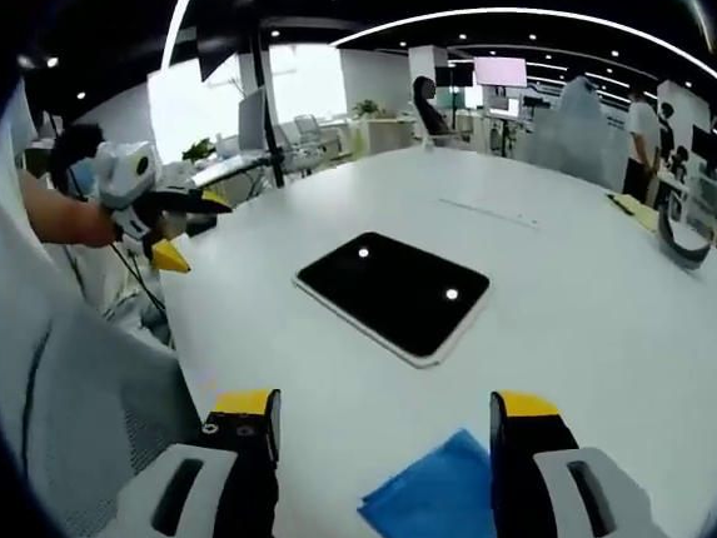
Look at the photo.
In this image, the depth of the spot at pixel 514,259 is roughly 13.8 inches.
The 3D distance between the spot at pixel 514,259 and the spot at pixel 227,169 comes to 34.2 inches.
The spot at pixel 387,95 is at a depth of 206.7 inches.
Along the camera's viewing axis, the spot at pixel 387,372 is 9.4 inches out.
